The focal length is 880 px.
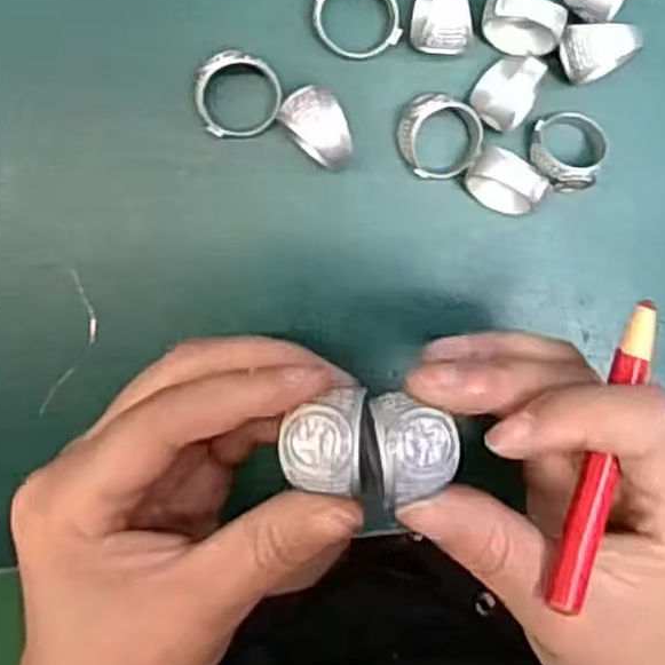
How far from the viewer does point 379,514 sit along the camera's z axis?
0.688ft

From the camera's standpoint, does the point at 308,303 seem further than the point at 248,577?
Yes

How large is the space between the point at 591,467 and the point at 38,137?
194mm

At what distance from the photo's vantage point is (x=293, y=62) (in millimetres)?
282

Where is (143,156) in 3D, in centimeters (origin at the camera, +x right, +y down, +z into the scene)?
(-6.0, -5.7, 28.4)

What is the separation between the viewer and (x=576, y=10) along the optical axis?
269 millimetres

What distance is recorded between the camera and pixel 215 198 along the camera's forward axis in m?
0.286

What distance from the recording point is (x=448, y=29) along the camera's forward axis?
0.853ft

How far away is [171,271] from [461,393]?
0.121 meters

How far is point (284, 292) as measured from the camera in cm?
29.1

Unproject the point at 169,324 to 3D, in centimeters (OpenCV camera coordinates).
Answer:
(-5.0, -0.4, 28.9)

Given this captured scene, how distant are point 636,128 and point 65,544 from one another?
21.1 centimetres

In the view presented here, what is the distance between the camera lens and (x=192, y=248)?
11.31 inches

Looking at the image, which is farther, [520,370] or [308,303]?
[308,303]

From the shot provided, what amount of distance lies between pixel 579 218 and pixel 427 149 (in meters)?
0.057

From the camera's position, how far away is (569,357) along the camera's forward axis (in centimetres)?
22.5

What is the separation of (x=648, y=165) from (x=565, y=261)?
0.144ft

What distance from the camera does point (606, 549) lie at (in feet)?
0.720

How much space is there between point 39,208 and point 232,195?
2.34 inches

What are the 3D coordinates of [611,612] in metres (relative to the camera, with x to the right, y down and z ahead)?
(0.067, 0.066, 0.217)
